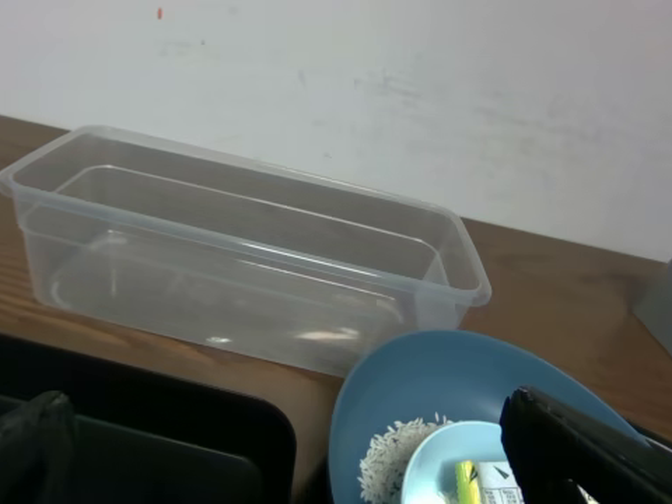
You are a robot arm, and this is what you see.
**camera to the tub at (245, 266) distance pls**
approx. 28.1 centimeters

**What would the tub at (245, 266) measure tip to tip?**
approx. 28.7 centimeters

